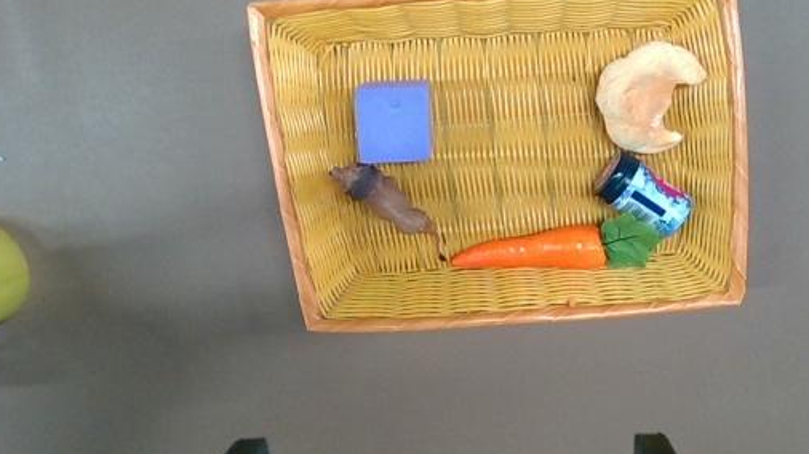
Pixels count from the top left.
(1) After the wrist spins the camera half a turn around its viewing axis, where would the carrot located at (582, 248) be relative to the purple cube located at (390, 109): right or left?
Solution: left
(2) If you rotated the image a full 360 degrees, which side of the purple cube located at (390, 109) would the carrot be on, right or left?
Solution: right
